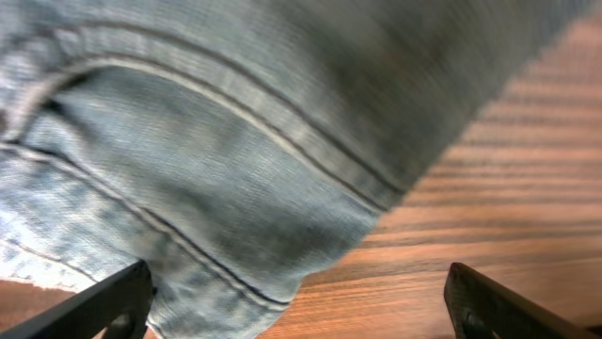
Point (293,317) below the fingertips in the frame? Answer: yes
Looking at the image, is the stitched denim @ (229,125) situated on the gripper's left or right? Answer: left
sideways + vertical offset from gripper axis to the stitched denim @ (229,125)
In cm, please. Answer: left by 2.1 centimeters and up by 4.4 centimeters
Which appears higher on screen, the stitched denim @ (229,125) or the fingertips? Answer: the stitched denim @ (229,125)
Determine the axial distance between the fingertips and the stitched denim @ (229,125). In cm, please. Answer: ~1.8 centimeters
